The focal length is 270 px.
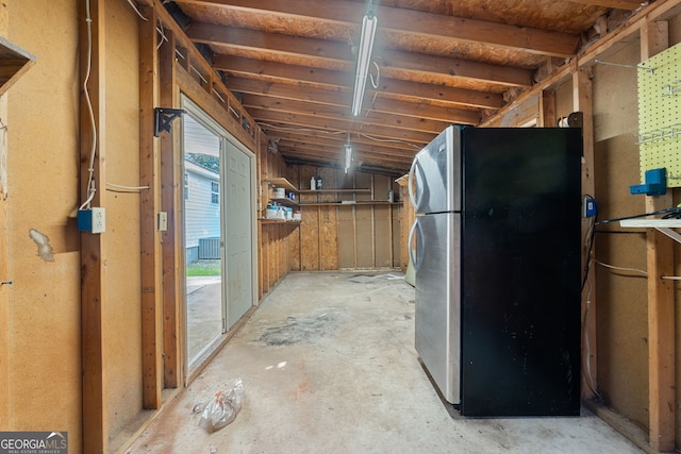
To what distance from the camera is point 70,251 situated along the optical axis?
132 cm

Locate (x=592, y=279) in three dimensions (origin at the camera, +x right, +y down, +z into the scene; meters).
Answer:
(1.78, 0.37, 1.92)

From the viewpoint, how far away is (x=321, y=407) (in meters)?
1.90

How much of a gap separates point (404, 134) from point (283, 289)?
3604mm

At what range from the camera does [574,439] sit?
63.9 inches

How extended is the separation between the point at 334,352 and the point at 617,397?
2110 millimetres

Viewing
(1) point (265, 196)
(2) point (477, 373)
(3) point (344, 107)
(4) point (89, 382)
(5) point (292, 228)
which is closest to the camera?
(4) point (89, 382)

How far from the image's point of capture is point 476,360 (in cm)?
179

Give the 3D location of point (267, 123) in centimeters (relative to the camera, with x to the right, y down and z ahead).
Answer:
(-120, -170, 448)

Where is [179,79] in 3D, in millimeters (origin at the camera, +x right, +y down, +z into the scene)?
(-1257, -1153, 2119)

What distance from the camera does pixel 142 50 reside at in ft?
6.03

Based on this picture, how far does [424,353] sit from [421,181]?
4.73 feet

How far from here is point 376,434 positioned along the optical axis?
65.4 inches

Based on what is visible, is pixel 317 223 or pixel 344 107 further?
pixel 317 223

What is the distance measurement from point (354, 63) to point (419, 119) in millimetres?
1796

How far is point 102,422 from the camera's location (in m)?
1.37

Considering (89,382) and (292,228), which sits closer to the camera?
(89,382)

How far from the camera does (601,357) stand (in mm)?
1912

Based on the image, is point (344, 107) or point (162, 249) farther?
point (344, 107)

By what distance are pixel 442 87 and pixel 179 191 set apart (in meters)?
2.84

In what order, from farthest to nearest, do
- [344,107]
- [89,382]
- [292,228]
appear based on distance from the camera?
[292,228]
[344,107]
[89,382]

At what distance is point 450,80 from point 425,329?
8.08ft

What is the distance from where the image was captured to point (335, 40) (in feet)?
8.15
